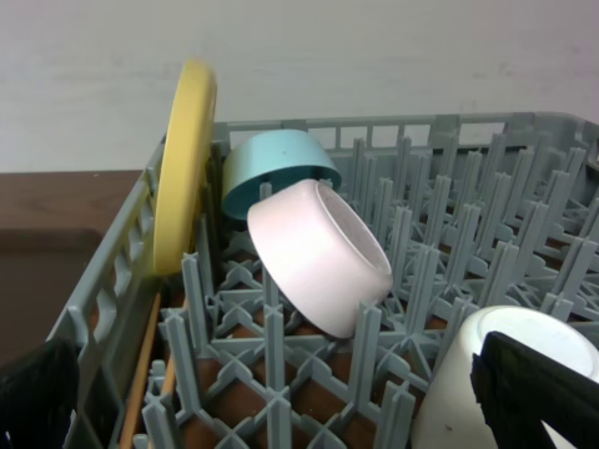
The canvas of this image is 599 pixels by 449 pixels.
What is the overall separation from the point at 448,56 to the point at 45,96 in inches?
21.89

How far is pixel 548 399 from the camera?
72 mm

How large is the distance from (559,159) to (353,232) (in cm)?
36.6

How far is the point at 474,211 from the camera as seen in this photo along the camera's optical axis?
334mm

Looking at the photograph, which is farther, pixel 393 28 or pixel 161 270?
pixel 393 28

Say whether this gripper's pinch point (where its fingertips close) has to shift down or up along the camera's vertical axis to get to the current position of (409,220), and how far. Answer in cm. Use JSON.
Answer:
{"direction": "up", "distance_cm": 3.8}

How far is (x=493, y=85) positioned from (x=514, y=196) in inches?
7.55

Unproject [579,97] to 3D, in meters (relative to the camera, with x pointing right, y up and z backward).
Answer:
(0.391, 0.177, -0.592)

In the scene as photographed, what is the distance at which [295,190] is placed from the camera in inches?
10.89

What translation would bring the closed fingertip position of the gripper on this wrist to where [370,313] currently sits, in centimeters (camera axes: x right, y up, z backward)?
(4.5, -1.3, -12.7)

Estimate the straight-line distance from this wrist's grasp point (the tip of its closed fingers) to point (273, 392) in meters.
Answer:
0.17

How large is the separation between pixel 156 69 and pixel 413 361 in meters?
0.47

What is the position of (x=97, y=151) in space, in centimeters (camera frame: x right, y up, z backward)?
(-30.0, 10.9, -58.1)

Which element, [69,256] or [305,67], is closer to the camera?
[69,256]

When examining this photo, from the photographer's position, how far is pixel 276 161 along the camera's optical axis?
13.53 inches

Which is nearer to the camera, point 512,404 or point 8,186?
point 512,404

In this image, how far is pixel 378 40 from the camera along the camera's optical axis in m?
0.54

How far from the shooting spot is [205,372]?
0.29 metres

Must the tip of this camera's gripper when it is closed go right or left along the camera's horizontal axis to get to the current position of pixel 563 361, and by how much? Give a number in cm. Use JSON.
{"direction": "right", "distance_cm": 11.7}

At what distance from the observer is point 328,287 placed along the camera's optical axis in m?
0.25

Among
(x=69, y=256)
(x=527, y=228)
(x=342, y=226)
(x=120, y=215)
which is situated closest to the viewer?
(x=342, y=226)

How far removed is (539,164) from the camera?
1.681 ft

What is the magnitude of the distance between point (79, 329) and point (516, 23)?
60.4 cm

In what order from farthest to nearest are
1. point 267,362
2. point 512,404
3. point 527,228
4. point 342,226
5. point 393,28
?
point 393,28 → point 527,228 → point 342,226 → point 267,362 → point 512,404

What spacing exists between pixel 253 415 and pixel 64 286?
229mm

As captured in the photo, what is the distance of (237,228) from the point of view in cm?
41.4

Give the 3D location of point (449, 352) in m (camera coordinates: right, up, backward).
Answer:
(0.071, -0.061, -0.198)
